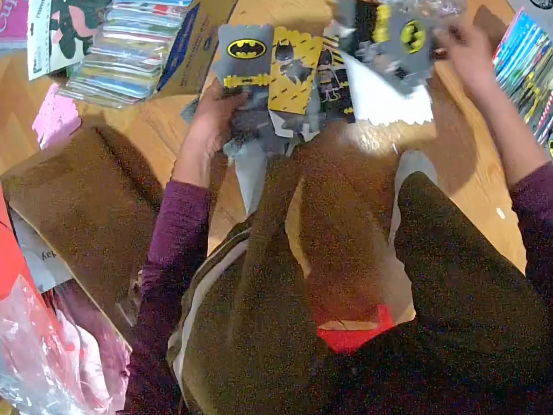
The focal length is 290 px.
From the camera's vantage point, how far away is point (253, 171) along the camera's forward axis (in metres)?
0.53

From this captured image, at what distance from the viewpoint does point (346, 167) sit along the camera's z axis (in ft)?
1.77

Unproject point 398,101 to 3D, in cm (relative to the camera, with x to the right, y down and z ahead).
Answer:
(21.7, -19.9, 46.8)

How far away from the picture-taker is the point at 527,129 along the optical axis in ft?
0.76

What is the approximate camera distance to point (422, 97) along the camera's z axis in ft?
1.52

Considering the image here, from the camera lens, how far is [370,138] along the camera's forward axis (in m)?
0.51

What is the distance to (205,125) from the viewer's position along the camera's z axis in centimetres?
37.2

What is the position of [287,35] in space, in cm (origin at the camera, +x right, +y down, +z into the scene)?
(0.7, -27.4, 39.9)

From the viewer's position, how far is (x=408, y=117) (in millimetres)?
479

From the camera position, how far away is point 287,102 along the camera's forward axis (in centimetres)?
43.6

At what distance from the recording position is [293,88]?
432 millimetres
